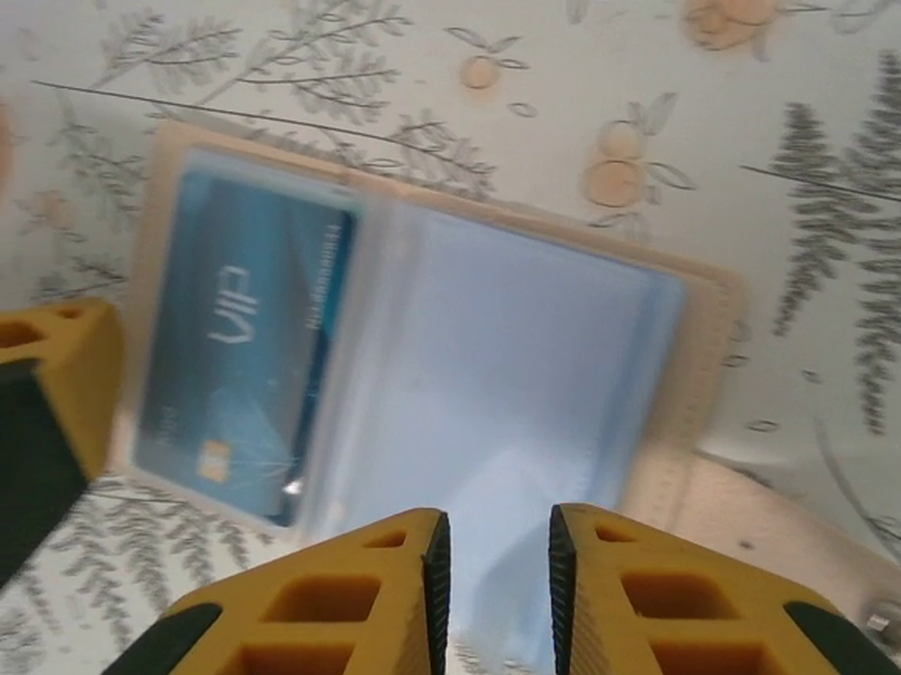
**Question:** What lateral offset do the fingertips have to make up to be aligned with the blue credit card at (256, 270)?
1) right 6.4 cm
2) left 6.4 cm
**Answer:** 2) left 6.4 cm

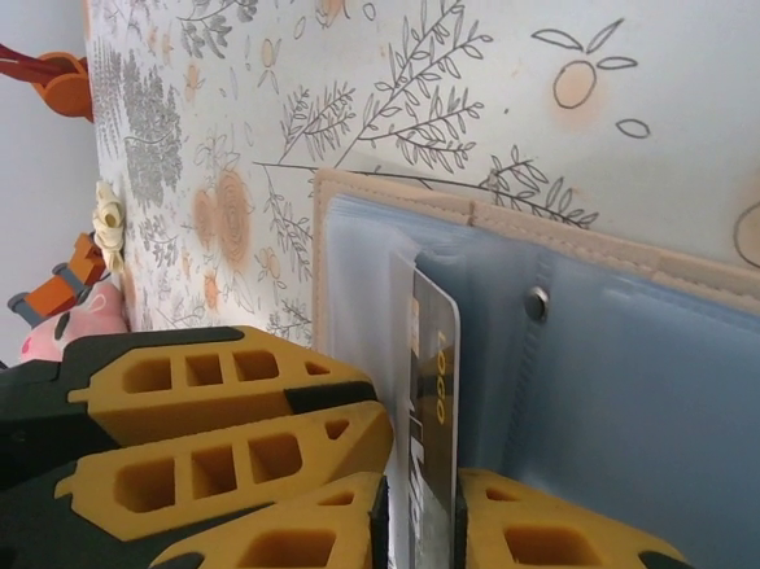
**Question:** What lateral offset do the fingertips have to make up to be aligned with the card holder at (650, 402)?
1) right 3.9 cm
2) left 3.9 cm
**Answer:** 1) right 3.9 cm

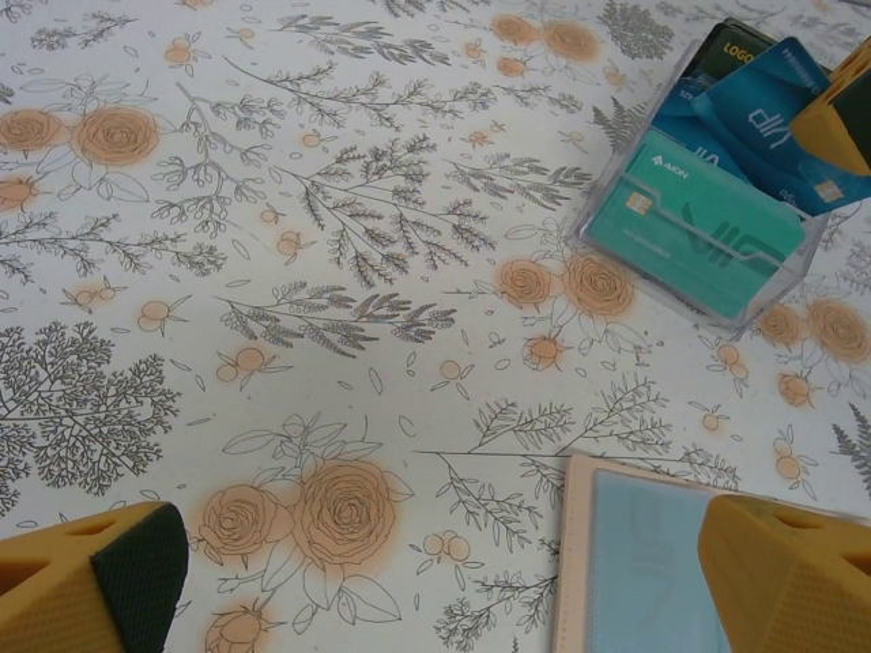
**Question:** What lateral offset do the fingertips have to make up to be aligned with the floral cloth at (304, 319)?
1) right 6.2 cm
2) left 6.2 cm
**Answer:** 2) left 6.2 cm

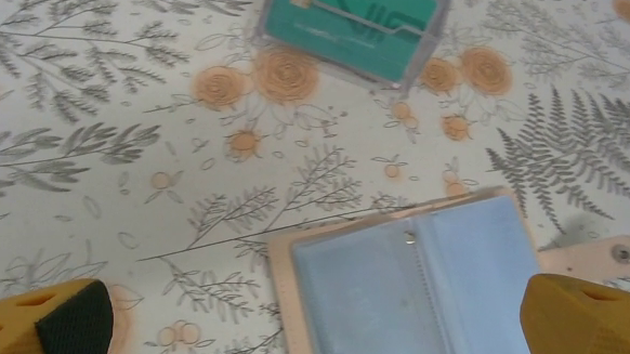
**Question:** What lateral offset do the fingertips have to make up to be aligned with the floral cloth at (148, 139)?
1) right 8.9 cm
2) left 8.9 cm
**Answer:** 2) left 8.9 cm

